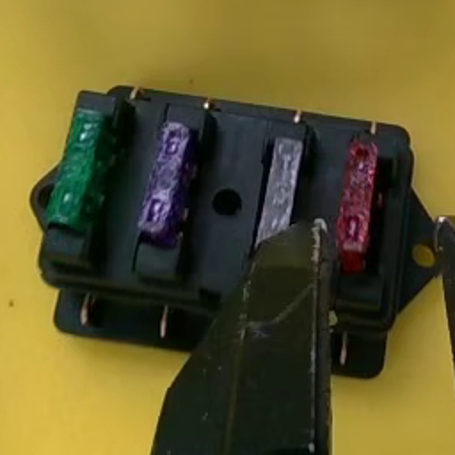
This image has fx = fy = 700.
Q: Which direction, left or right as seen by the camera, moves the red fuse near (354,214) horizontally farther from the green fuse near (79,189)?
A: right
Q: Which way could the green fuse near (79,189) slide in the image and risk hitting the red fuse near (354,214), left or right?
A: right
